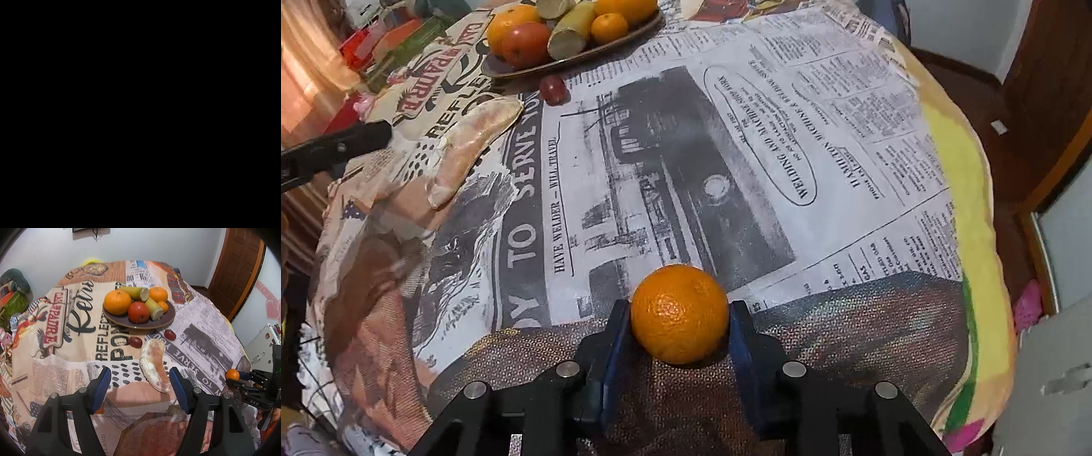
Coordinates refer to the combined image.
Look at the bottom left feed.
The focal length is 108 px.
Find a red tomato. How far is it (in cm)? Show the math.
Pixel: (138, 312)
Edges: (127, 312), (149, 312)
Apparent size = 149 - 127 = 22 px
Actual size: about 4.7 cm
Distance = focal length * actual size / apparent size = 108 * 4.7 / 22 = 23.1 cm
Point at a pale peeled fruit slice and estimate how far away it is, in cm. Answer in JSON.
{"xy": [154, 365], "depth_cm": 17.5}
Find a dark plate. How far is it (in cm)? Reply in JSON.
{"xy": [167, 319], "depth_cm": 25.4}
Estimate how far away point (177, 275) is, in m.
0.489
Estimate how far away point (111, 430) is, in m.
0.109
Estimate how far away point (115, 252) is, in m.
0.903
